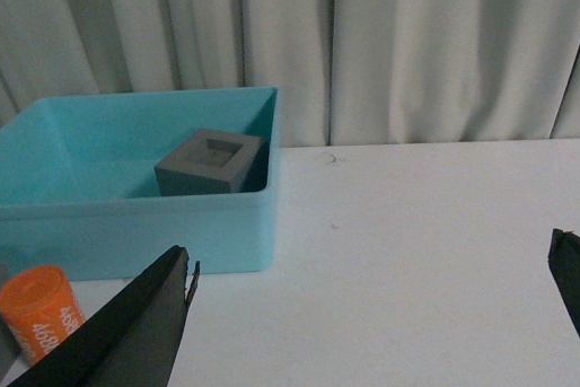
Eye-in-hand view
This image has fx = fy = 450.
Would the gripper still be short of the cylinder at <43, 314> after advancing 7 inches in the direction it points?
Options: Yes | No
No
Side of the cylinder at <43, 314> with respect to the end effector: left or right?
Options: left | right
left
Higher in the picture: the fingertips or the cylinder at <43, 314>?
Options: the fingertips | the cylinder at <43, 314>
the fingertips
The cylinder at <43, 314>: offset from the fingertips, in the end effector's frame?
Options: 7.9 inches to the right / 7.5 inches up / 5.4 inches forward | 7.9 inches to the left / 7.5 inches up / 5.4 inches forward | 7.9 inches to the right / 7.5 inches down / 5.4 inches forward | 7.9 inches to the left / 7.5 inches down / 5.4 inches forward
7.9 inches to the left / 7.5 inches down / 5.4 inches forward
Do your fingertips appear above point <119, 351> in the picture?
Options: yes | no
yes
